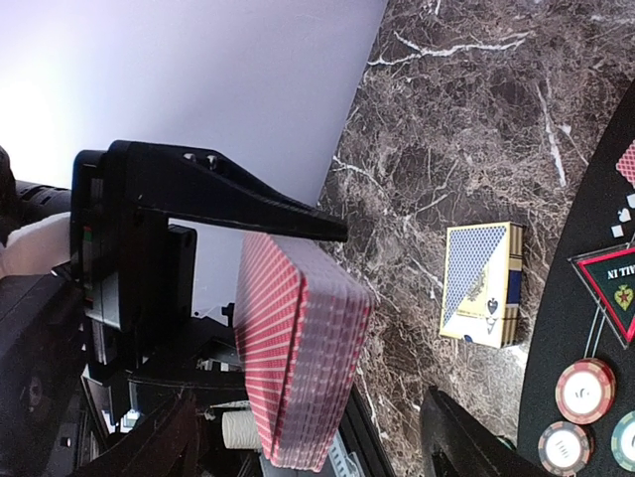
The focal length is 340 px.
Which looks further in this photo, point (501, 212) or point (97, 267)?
point (501, 212)

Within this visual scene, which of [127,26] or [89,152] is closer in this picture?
[89,152]

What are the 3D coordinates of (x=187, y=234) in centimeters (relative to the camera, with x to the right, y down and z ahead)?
(-5.9, -0.2, 15.8)

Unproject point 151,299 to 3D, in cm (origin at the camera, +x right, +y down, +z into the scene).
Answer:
(-6.9, 2.7, 13.8)

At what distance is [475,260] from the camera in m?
0.238

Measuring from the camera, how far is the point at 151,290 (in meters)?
0.137

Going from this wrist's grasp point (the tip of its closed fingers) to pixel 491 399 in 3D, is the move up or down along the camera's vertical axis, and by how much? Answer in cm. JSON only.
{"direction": "down", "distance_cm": 7.4}

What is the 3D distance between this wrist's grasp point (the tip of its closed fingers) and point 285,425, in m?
0.014

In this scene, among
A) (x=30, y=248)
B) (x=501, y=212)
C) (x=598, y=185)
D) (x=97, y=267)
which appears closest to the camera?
(x=30, y=248)

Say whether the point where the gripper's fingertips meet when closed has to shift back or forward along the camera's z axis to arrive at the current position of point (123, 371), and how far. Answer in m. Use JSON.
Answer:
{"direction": "forward", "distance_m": 0.038}

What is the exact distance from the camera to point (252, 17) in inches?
16.75

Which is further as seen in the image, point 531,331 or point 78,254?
point 531,331

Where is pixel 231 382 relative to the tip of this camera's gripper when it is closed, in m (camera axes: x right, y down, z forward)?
(-0.032, 0.006, 0.035)

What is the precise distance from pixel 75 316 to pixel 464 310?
0.249 meters

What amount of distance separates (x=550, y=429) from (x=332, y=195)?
0.434 m

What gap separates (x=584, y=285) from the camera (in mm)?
165

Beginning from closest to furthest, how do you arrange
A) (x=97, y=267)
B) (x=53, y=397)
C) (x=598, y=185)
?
(x=53, y=397) < (x=97, y=267) < (x=598, y=185)

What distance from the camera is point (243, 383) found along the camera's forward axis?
13.0 centimetres

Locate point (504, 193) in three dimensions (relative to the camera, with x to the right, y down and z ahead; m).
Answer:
(0.156, -0.036, 0.238)

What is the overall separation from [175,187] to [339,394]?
79 millimetres

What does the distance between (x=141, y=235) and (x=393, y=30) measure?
44.2 cm

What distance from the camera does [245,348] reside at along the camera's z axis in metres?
0.136

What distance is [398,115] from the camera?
38.3 cm

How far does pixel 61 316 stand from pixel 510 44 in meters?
0.343

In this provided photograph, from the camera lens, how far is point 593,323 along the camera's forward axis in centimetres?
15.5

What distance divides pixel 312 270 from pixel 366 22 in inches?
20.78

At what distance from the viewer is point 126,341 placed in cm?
13.1
